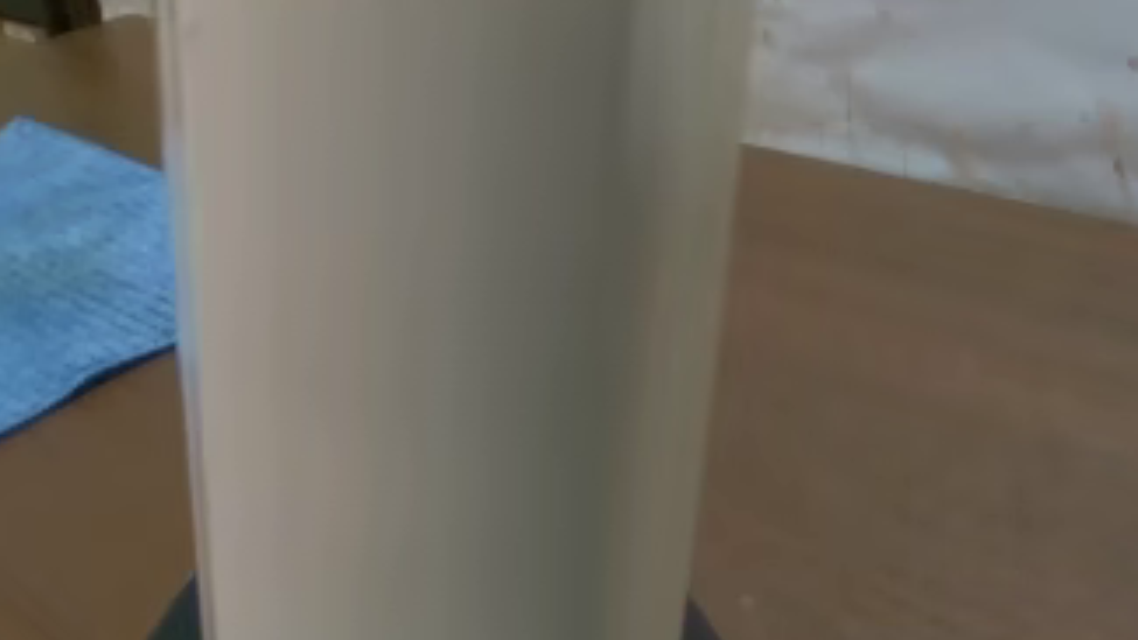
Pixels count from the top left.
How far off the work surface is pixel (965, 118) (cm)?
Pixel (965, 118) is 2.9 cm above the work surface.

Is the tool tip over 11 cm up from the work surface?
yes

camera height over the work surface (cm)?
The lens's height over the work surface is 22.5 cm.

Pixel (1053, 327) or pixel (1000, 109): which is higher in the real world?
The one that's higher is pixel (1000, 109).

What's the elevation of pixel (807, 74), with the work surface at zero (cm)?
Pixel (807, 74) is 3.7 cm above the work surface.

